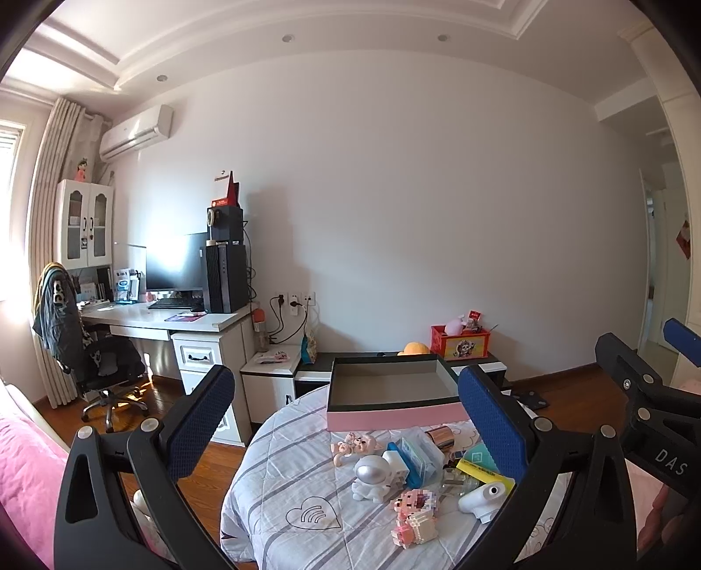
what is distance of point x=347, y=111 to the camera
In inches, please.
around 59.9 inches
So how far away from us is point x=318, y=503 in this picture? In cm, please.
around 27.7 centimetres
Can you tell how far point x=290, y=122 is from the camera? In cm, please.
around 154.4 centimetres
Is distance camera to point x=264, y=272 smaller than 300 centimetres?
yes
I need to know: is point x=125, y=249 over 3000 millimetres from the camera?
no
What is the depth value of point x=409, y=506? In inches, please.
around 9.8 inches
